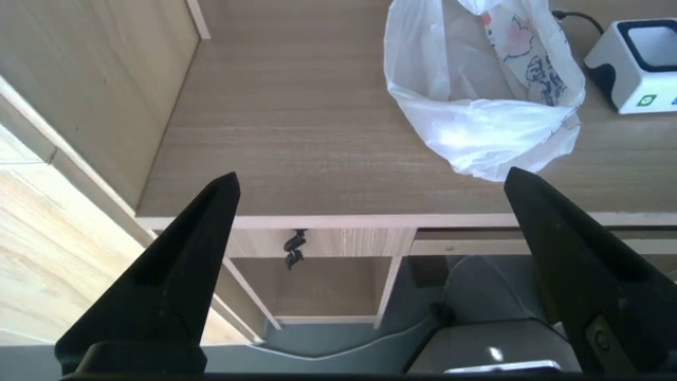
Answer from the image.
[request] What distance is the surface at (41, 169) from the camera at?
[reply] About 282 mm from the camera.
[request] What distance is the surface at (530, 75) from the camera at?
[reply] About 451 mm from the camera.
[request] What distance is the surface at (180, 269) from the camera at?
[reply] About 88 mm from the camera.
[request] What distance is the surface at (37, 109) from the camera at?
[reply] About 256 mm from the camera.
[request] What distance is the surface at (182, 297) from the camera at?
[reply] About 89 mm from the camera.
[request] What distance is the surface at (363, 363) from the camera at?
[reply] About 944 mm from the camera.
